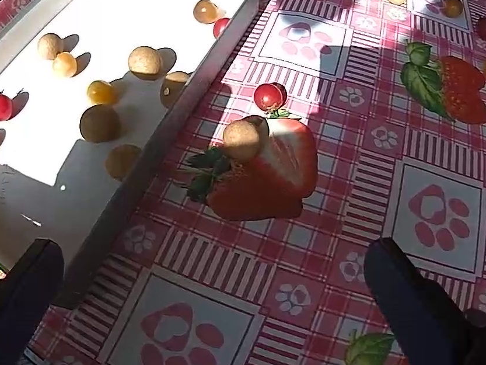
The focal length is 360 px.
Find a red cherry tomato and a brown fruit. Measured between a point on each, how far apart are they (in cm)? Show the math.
Red cherry tomato: at (2, 105), depth: about 25.6 cm
Brown fruit: at (99, 124), depth: about 23.4 cm
Gap across the image: about 9.6 cm
Depth gap = 25.6 - 23.4 = 2.2 cm
Total distance = sqrt(gap across the image^2 + depth gap^2) = sqrt(9.6^2 + 2.2^2) = 9.8 cm
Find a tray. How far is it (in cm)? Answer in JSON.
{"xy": [44, 184], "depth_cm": 23.2}
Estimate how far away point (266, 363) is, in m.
0.16
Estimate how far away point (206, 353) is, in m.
0.17
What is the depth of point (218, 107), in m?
0.26
